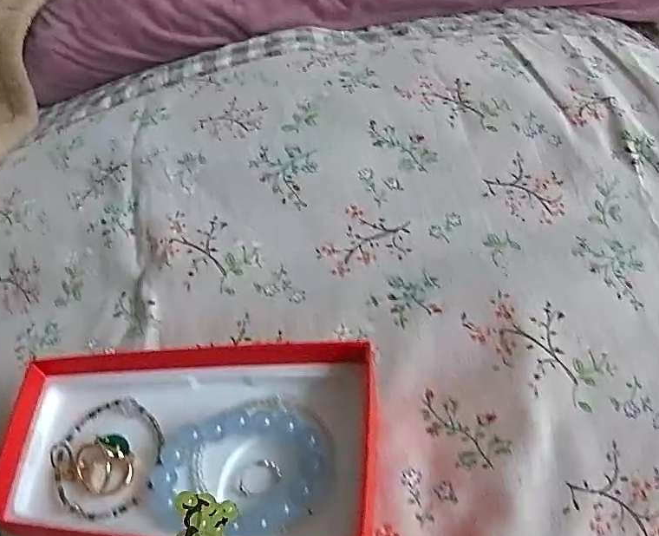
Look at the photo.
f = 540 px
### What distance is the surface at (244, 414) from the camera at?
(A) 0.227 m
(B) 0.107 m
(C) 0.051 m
A

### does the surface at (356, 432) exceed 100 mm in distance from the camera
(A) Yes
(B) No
A

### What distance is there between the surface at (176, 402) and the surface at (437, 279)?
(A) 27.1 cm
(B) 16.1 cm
B

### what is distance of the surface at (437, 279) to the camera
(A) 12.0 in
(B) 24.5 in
A

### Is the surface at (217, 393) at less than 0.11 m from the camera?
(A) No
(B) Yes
A

